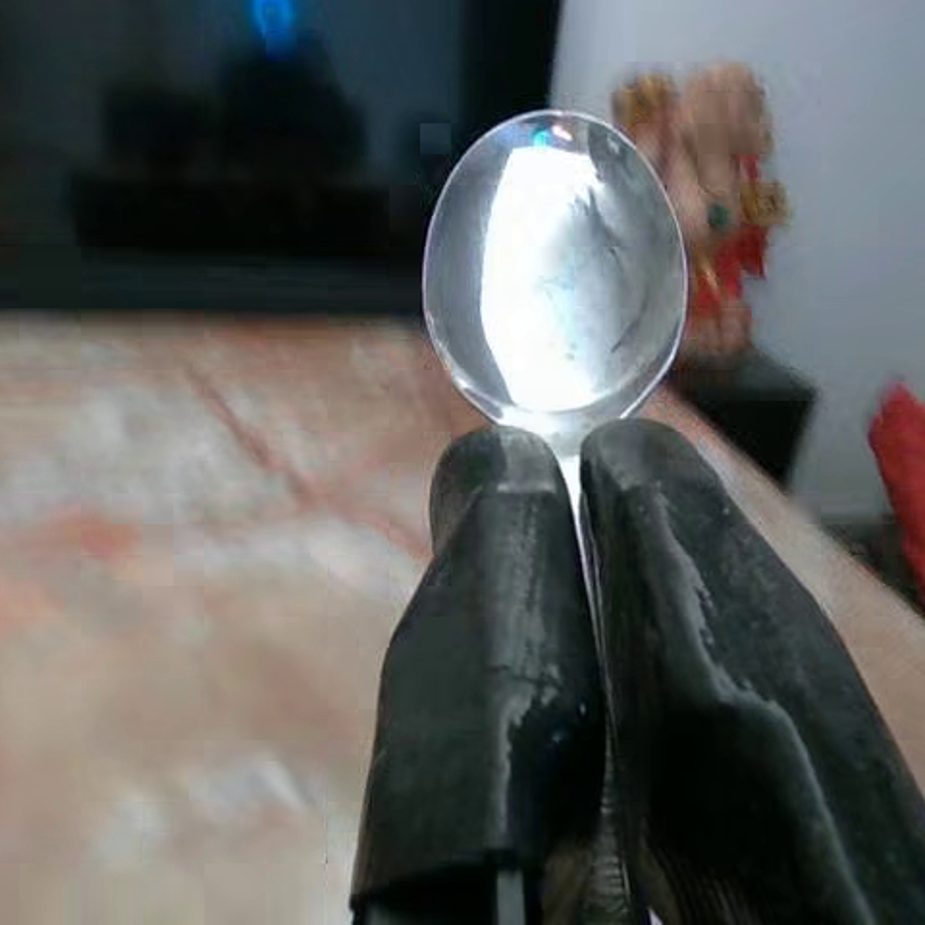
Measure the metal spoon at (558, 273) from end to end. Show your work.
Physical size ≈ 4.9 cm
Edge pixels: (480, 409), (632, 145)
Size in the image = √((632 - 480)² + (409 - 145)²) = 305 px
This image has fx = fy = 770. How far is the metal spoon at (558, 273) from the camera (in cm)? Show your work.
Distance = focal length × physical size / size in the image = 770 × 4.9 / 305 = 12.4 cm
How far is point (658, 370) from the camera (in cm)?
11.6
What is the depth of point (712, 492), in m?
0.077
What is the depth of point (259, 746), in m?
0.283
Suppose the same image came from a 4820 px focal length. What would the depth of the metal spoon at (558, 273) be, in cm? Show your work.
Distance = focal length × physical size / size in the image = 4820 × 4.9 / 305 = 77.4 cm
